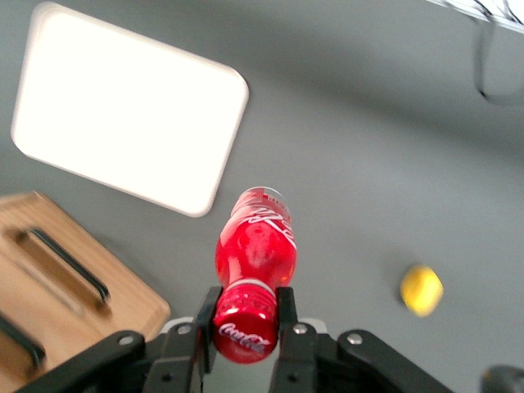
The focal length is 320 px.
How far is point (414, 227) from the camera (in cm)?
57.2
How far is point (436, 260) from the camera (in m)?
0.582
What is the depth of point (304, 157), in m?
0.558
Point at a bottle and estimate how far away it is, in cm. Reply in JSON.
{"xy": [255, 246], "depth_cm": 16.2}
